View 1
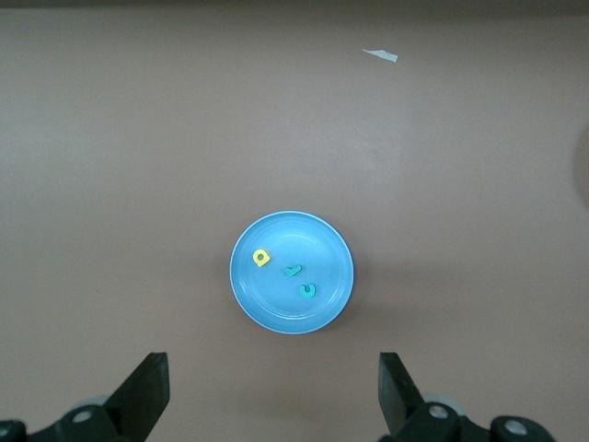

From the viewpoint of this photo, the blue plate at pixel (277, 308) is 0.593 m away.
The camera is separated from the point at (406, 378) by 0.125 m.
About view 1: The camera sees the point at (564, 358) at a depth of 0.551 m.
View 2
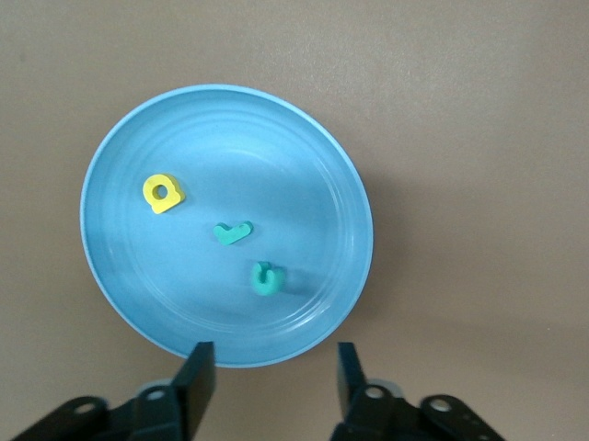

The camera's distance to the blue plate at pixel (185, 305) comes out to 0.277 m.
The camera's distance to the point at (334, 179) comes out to 0.238 m.
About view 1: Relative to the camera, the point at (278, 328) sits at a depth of 0.578 m.
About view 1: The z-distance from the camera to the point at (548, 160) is 0.529 m.
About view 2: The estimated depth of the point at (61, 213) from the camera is 0.270 m.
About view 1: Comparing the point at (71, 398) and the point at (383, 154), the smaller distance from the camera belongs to the point at (383, 154).
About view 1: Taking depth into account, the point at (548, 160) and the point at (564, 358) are 0.309 m apart.
